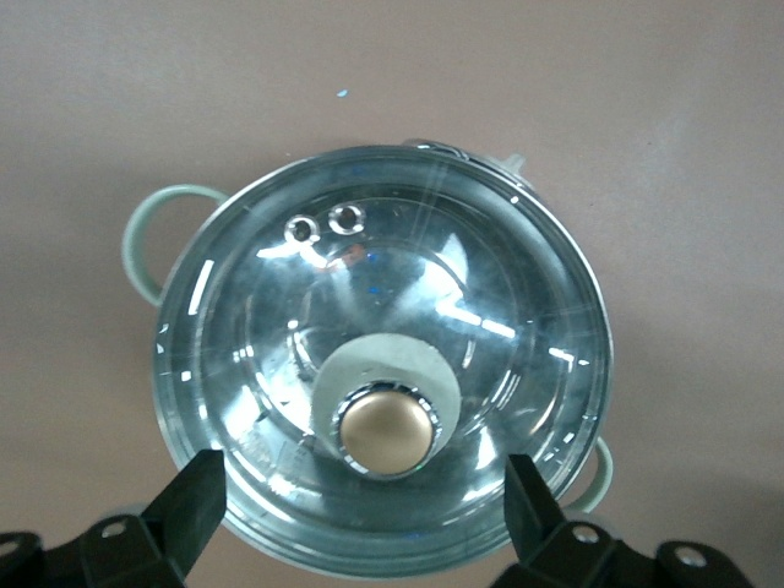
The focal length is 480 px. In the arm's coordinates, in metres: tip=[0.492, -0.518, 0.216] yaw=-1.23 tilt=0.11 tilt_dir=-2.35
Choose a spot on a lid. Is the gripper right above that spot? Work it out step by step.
Lid: at (409, 380)
Where the gripper would land: (366, 441)
Offset right in the image ≈ 0.019 m
Offset up in the image ≈ 0.020 m
Image right, in the arm's axes = (cos(yaw), sin(yaw)) = (cos(-1.23), sin(-1.23)) = (0.334, -0.942)
Image up, in the arm's axes = (-sin(yaw), cos(yaw)) = (0.942, 0.334)
Move = offset right · image right + offset up · image up = 0.019 · (0.334, -0.942) + 0.020 · (0.942, 0.334) = (0.025, -0.011) m
New position = tip + move = (0.492, -0.518) + (0.025, -0.011) = (0.517, -0.529) m
Length of the move = √(0.025² + (-0.011)²) = 0.027 m
Lined up (within 0.02 m)? 0.027 ≥ 0.02, so no
